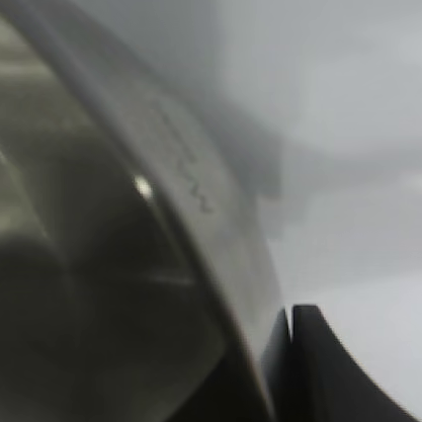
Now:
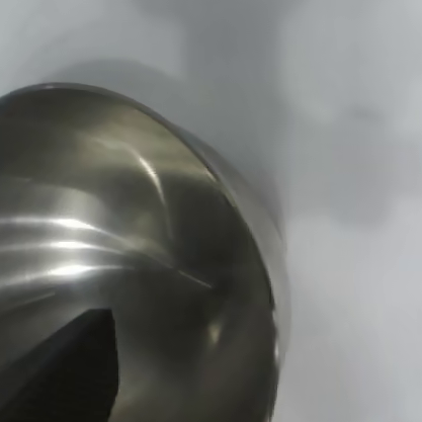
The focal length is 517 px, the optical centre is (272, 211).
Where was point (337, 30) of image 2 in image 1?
out of view
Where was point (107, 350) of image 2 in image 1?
on the gripper
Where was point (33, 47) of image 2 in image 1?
out of view
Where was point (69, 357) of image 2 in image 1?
on the gripper
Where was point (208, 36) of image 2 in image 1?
out of view
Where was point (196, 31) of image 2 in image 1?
out of view
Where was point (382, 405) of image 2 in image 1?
out of view
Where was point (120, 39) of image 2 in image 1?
out of view
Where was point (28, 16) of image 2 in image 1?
out of view
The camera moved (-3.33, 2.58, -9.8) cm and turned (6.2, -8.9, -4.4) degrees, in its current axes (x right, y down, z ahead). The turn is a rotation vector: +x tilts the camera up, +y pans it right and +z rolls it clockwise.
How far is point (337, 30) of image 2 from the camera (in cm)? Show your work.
In image 1: out of view, so can't triangulate
Depth: about 20.4 cm
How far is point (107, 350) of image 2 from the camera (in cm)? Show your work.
In image 1: it moves with the camera, so can't triangulate
Depth: about 11.6 cm
